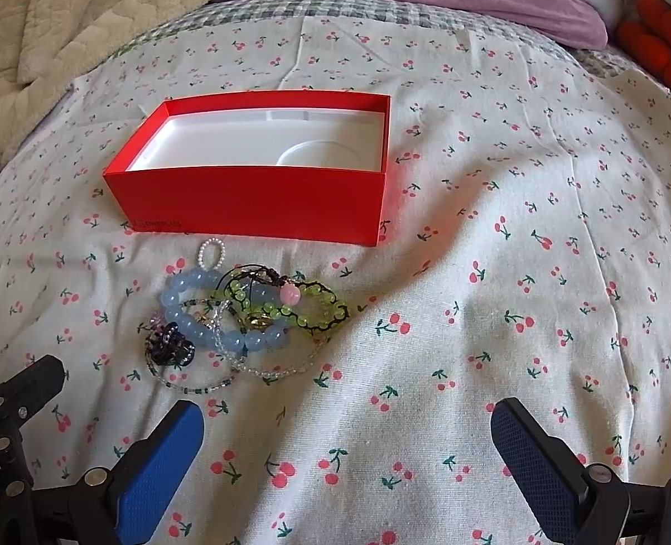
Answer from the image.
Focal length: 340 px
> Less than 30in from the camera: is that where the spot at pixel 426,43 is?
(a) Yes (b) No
a
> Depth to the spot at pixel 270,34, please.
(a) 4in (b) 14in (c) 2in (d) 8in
b
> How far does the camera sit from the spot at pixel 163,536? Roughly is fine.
5in
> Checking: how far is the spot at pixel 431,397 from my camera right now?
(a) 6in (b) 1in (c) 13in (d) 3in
a
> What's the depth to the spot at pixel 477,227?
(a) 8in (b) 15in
a
